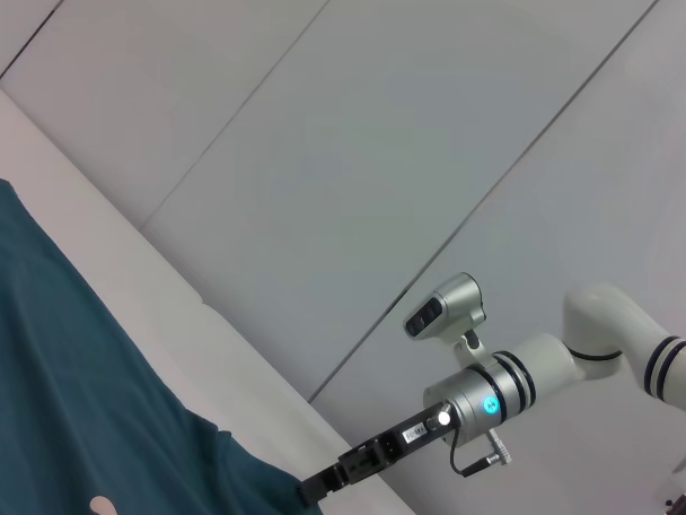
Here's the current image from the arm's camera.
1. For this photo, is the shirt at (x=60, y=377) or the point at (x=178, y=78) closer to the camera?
the shirt at (x=60, y=377)
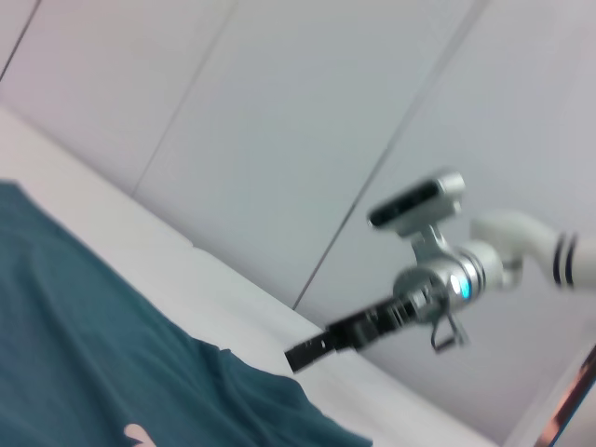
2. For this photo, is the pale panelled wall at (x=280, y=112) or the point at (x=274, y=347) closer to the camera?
the point at (x=274, y=347)
